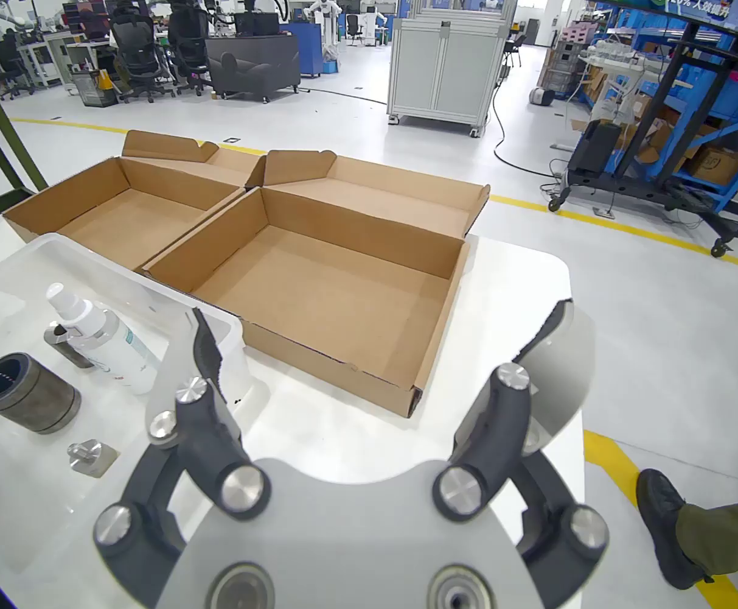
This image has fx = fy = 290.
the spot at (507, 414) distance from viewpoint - 76 millimetres.
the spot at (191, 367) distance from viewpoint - 91 millimetres.
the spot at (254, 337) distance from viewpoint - 305 millimetres.
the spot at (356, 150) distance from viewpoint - 2239 millimetres.
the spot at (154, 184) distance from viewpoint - 510 millimetres.
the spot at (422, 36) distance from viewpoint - 2020 millimetres.
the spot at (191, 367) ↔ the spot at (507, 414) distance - 93 millimetres.
